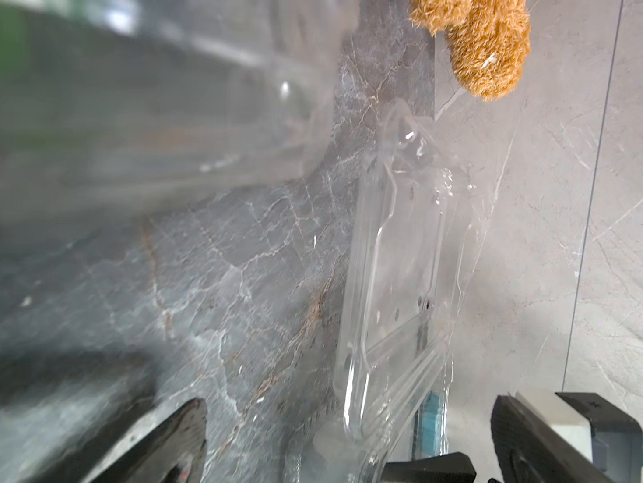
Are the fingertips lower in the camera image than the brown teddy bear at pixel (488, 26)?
yes

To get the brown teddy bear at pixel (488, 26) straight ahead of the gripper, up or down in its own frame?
up

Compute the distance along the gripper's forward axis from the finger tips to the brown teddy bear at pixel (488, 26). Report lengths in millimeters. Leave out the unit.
241

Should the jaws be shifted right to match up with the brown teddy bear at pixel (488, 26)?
yes

